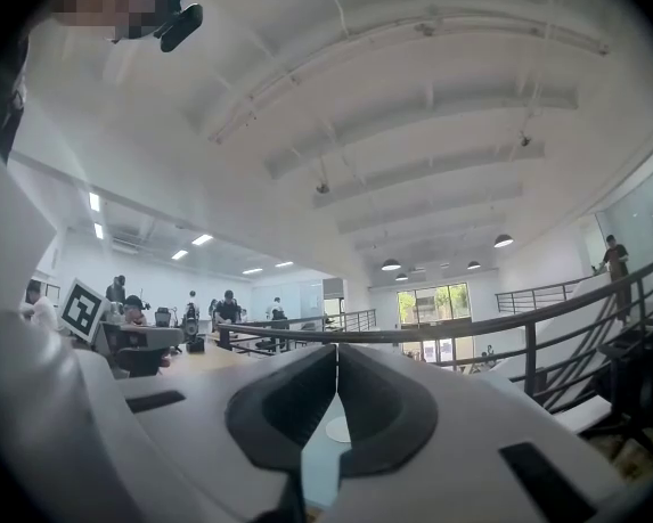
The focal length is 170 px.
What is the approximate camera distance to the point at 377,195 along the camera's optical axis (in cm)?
405.3

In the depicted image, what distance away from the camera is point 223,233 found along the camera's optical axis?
2263mm

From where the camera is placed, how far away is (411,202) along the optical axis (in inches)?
168.97

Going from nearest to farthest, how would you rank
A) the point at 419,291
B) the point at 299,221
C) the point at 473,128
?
the point at 473,128
the point at 299,221
the point at 419,291

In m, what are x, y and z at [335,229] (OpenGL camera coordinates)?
(0.288, 1.025, -5.454)

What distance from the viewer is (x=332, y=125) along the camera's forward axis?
226.8cm

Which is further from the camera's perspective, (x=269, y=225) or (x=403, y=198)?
(x=403, y=198)

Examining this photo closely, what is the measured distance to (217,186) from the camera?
2160 mm

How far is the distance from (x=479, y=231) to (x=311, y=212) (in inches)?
230.02

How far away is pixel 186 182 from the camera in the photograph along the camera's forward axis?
5.772 ft

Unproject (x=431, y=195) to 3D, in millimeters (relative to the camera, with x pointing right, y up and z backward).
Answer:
(2751, 1756, -3922)

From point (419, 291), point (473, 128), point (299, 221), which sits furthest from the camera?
point (419, 291)

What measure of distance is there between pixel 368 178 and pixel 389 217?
169.1 centimetres

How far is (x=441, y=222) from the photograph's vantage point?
16.099 feet

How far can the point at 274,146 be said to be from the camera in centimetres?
256.4

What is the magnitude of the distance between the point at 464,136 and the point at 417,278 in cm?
577.6

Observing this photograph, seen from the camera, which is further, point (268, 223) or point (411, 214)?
point (411, 214)

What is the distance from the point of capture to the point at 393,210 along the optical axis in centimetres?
469.8

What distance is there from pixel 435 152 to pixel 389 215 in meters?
2.356

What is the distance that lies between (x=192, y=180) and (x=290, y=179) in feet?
6.579

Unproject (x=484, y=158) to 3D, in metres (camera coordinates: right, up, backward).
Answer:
(3.320, 2.190, -2.475)

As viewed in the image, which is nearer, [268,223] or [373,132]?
[373,132]

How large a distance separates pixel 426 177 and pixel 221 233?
4.108 m
